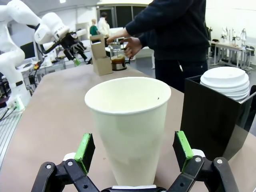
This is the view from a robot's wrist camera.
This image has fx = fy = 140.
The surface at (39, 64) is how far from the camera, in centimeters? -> The surface at (39, 64) sits about 219.8 centimeters away.
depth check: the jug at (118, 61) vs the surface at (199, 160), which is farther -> My answer is the jug at (118, 61).
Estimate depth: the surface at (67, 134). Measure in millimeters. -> The surface at (67, 134) sits about 351 millimeters away.
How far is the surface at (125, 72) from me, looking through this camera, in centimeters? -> Somewhere near 80.8 centimeters.
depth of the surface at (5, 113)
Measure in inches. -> 26.6 inches.
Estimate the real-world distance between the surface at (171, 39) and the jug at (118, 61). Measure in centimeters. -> About 36.0 centimeters, straight-line.
